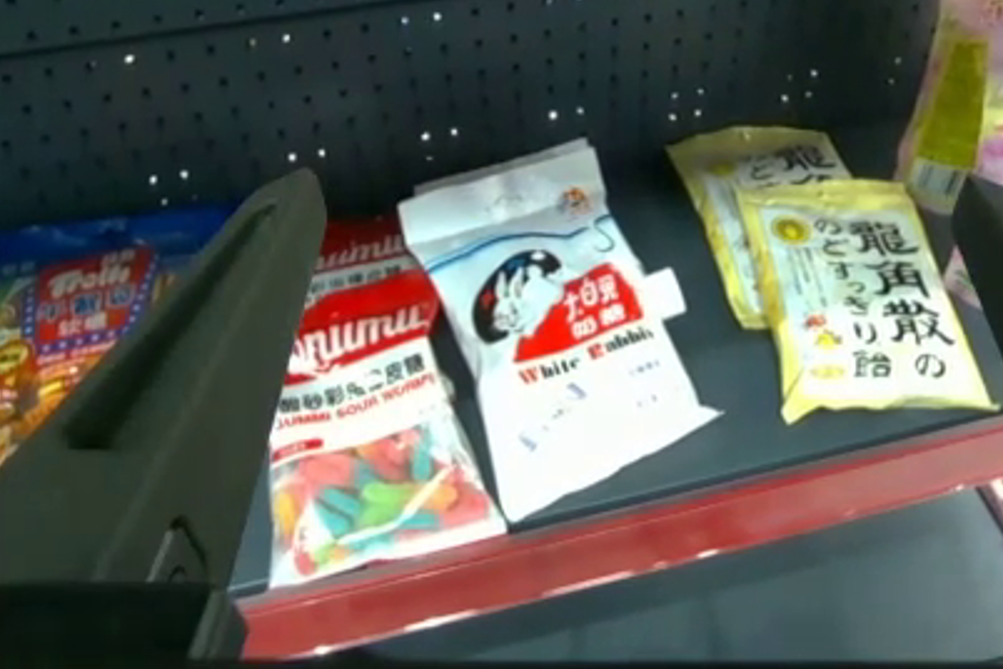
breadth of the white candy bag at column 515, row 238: 12.4 centimeters
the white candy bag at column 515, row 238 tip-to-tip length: 21.2 centimeters
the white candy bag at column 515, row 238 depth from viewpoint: 54.5 centimeters
